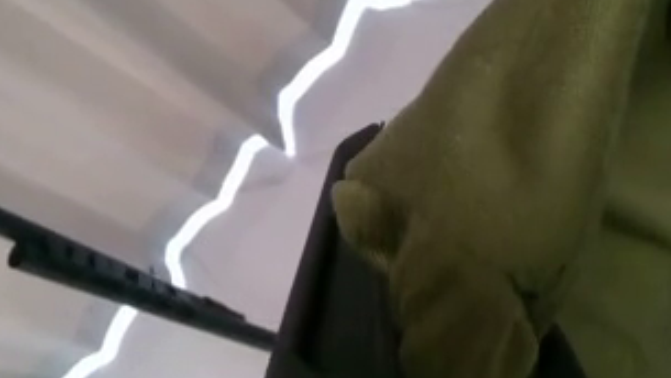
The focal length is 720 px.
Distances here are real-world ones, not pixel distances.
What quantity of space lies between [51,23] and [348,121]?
0.588 m

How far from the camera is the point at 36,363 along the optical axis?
1518mm

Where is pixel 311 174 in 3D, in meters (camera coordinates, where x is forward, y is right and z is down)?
(1.454, -0.047, -0.030)

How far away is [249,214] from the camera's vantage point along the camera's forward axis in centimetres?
151.4

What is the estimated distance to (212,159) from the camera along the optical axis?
5.001ft

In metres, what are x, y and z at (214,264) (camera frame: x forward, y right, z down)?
(1.514, -0.254, 0.160)

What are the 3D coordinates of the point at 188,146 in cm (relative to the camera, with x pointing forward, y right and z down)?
(146.9, -30.2, -8.9)

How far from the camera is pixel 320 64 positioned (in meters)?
1.545

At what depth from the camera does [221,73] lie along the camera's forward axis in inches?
55.98

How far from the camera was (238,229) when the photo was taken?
1.513 m

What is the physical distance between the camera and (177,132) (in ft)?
4.727

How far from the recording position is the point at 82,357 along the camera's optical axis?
1573 mm

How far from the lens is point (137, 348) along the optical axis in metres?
1.535

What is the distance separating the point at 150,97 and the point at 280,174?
0.315 meters
